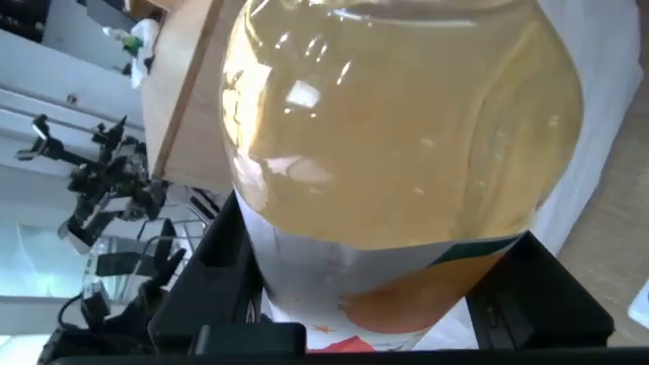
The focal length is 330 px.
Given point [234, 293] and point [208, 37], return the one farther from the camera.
Point [208, 37].

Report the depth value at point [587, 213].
About 10.8 inches.

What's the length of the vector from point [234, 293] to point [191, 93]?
About 21.2 inches.

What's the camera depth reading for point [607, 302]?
About 9.8 inches.

